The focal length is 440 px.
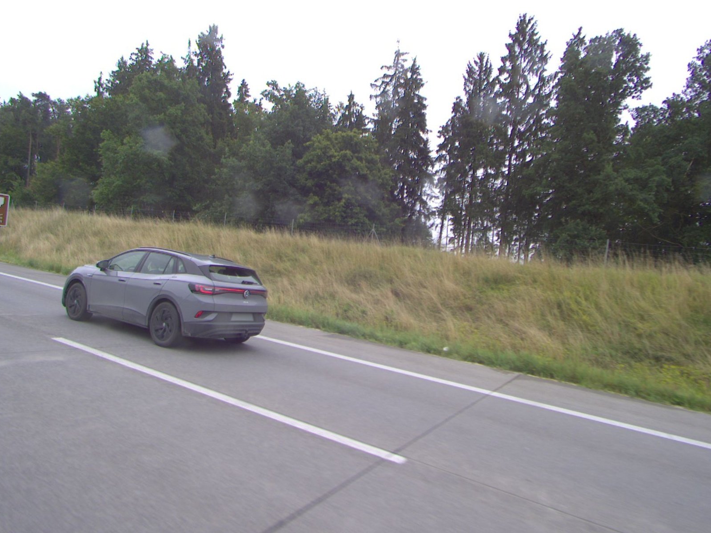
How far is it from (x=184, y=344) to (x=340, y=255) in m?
13.7

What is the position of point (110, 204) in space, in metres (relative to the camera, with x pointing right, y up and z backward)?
(-29.22, 7.10, -52.73)

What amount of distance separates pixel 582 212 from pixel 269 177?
22578 mm

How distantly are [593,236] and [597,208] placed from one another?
198cm

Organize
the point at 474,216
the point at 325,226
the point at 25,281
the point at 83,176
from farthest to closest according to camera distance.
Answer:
the point at 83,176
the point at 474,216
the point at 325,226
the point at 25,281

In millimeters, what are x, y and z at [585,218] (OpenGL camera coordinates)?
(16844, 3366, -32155)

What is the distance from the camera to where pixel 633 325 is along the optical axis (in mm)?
13693

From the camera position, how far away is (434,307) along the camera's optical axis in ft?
53.7

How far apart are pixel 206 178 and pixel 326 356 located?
140 feet

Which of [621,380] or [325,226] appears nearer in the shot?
[621,380]

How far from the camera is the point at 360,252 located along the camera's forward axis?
833 inches

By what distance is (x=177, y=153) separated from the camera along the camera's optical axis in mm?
45184

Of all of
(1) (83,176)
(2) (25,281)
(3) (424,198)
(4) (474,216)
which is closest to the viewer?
(2) (25,281)

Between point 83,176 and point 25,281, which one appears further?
point 83,176

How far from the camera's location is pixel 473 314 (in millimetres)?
15664

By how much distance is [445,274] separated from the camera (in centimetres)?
1786

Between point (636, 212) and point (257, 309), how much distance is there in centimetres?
4423

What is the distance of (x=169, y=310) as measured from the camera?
23.9ft

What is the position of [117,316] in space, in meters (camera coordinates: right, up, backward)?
(-4.30, -0.87, -7.92)

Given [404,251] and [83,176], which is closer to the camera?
[404,251]

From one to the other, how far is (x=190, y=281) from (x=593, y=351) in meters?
11.2

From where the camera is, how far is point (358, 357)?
8906mm

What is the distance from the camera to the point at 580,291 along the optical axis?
50.8 ft
